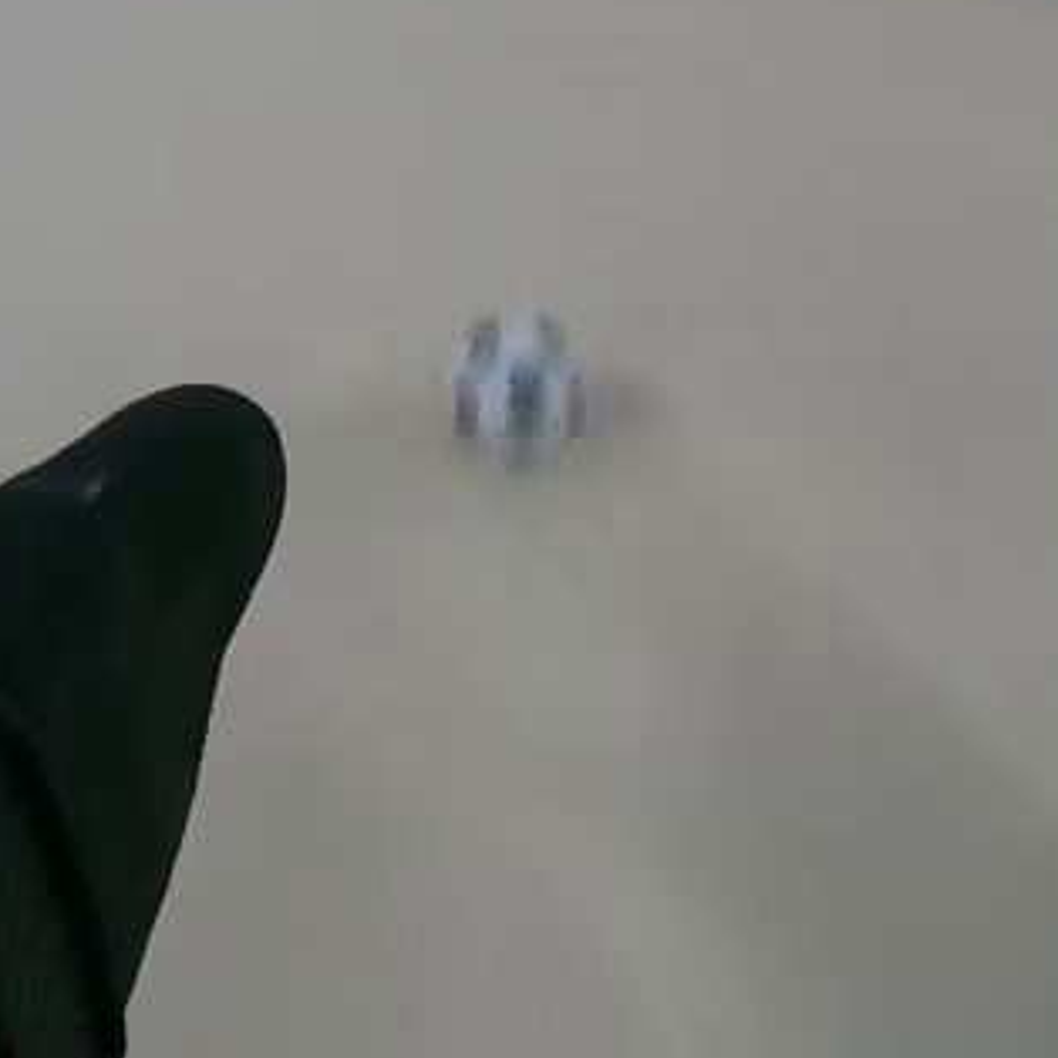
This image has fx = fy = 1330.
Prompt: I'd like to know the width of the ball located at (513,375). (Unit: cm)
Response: 2.3

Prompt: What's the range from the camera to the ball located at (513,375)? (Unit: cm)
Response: 22.8

